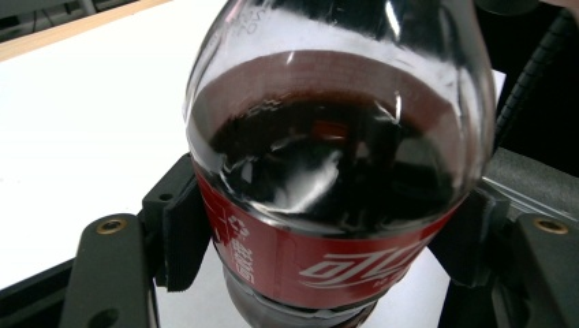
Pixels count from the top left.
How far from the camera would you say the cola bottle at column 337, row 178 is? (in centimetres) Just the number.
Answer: 5.8
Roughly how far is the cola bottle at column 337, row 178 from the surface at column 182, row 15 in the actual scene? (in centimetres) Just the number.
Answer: 49.3
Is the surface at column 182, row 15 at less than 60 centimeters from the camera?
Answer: Yes
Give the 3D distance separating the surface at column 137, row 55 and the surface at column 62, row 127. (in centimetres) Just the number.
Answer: 14.1
